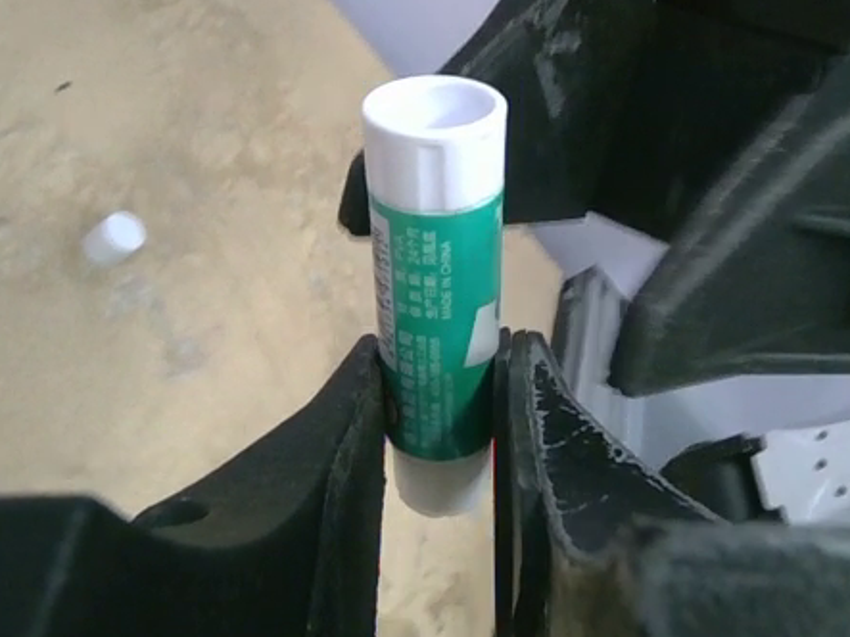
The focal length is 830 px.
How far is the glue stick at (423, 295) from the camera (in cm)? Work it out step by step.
True size ~ 1.8 cm
Edge pixels: (377, 295), (499, 295)
Apparent size = 499 - 377 = 122 px
Distance = focal length * true size / apparent size = 830 * 1.8 / 122 = 12.2 cm
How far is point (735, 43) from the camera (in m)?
0.17
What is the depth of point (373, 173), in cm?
11.1
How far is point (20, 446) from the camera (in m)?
0.32
